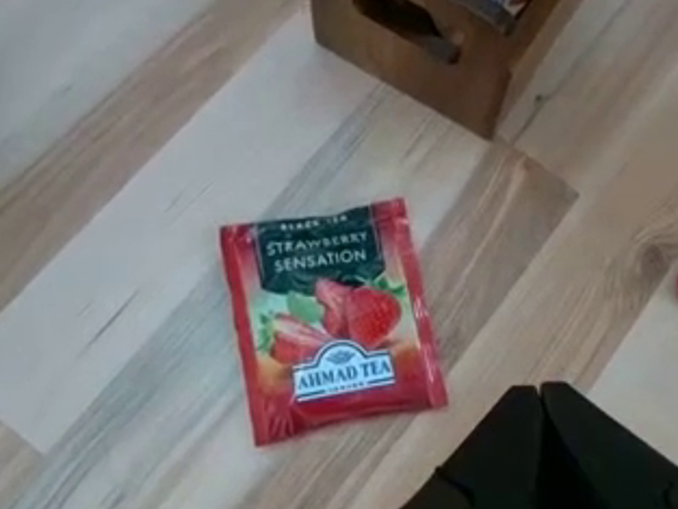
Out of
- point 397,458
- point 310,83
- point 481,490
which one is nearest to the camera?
point 481,490

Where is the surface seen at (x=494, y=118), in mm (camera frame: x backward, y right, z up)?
(-249, 56, 49)

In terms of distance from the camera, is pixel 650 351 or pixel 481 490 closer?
pixel 481 490

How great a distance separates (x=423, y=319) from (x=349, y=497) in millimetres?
63

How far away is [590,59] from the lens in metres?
0.272

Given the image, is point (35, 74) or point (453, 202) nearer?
point (453, 202)

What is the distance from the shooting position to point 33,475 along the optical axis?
237 millimetres

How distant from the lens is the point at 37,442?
0.787 ft

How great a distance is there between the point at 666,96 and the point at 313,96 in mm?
139

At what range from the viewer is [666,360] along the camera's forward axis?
233mm

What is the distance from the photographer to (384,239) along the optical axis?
0.821 ft

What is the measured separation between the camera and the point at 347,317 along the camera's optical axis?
24.1cm

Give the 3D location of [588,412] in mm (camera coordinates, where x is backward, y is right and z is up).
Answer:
(-88, 33, -21)

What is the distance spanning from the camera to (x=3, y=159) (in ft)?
0.890

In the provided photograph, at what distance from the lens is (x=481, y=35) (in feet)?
0.696

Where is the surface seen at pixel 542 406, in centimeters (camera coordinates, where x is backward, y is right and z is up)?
(-9.1, 2.8, -2.1)

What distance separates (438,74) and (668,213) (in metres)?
0.101

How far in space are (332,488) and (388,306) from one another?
63 mm

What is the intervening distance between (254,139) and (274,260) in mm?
49

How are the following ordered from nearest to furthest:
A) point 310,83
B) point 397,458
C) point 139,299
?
point 397,458 < point 139,299 < point 310,83

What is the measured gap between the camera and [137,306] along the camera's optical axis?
0.826 ft

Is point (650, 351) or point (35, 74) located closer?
point (650, 351)

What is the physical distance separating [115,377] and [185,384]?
22 mm
